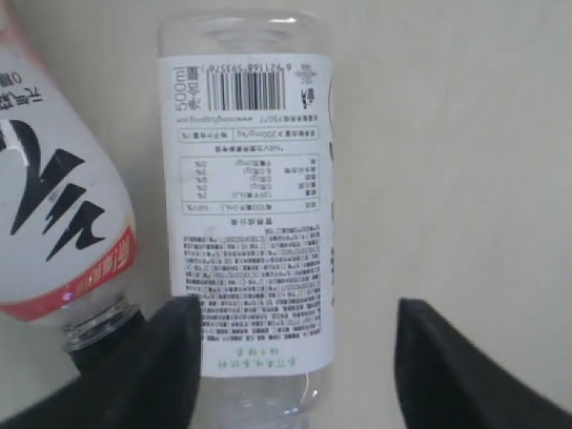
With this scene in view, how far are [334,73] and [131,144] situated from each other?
0.314 feet

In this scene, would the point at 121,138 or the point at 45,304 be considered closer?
the point at 45,304

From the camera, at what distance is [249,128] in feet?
0.549

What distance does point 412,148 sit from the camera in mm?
232

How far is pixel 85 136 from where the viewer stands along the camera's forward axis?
0.194 meters

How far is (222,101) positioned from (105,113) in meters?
0.088

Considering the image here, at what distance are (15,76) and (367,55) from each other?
0.452 feet

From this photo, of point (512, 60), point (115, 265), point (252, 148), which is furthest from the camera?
point (512, 60)

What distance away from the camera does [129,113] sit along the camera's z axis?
23.0cm

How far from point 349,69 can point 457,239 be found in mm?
92

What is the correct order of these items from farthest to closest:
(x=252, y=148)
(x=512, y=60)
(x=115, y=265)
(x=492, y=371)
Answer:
(x=512, y=60), (x=115, y=265), (x=252, y=148), (x=492, y=371)

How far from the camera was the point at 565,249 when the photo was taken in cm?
23.9

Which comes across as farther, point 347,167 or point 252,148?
point 347,167

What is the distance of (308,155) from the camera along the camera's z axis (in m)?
0.172

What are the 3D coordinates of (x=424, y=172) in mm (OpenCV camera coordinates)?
(63, -19, 234)

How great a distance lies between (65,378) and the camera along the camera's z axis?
0.253m

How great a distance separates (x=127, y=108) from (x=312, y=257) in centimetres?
11.3

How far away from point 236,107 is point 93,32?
3.91 inches

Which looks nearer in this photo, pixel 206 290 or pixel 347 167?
pixel 206 290

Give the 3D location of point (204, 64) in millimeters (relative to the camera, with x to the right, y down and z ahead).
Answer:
(-26, -48, 164)

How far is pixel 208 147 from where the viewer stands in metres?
0.169

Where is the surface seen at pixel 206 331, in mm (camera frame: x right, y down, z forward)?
(-27, 40, 180)

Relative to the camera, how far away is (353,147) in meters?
0.232
